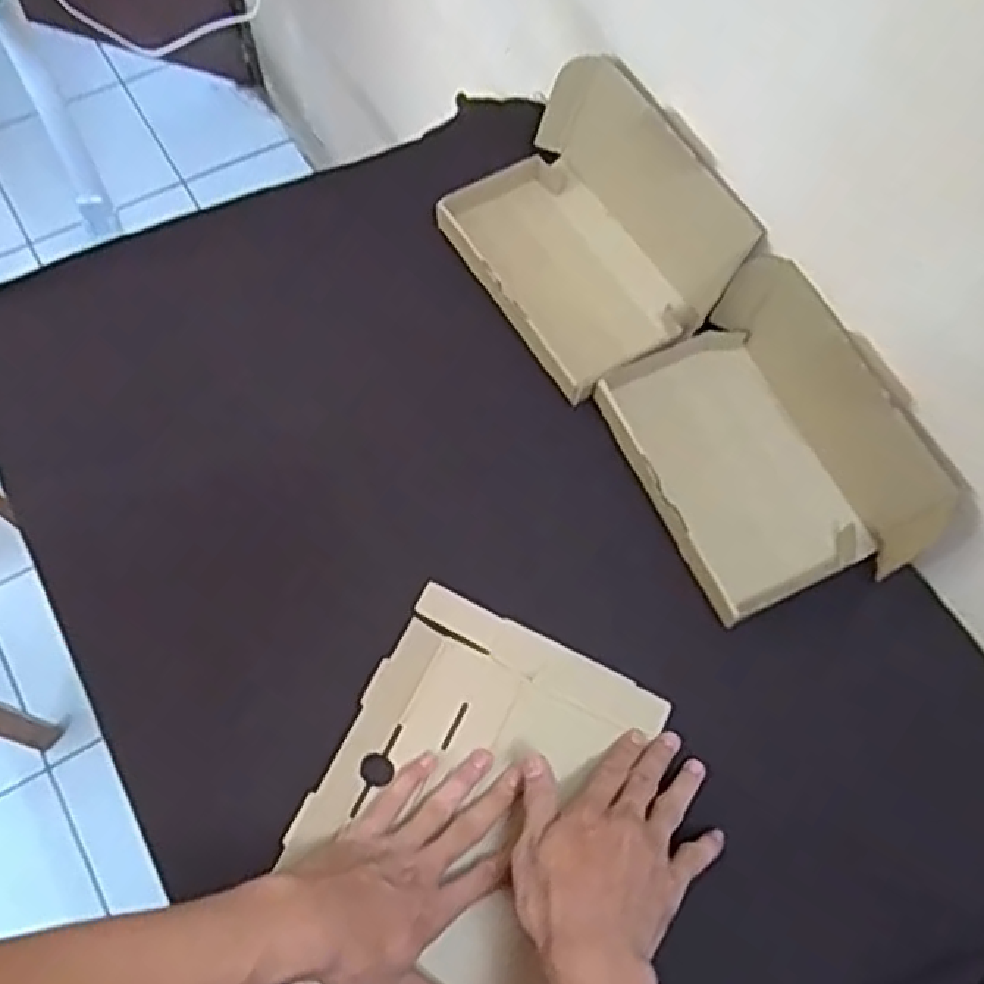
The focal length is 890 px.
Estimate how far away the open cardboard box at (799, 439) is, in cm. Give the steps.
Endpoints: (723, 293), (915, 560)
Actual span ≈ 23.5 cm
Span in pixels = √((915 − 723)² + (560 − 293)²) = 329 px
Distance = focal length × actual span / span in pixels = 890 × 23.5 / 329 = 63.6 cm
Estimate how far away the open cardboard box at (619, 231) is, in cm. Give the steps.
Endpoints: (547, 100), (717, 302)
Actual span ≈ 20.5 cm
Span in pixels = √((717 − 547)² + (302 − 100)²) = 264 px
Distance = focal length × actual span / span in pixels = 890 × 20.5 / 264 = 69.1 cm
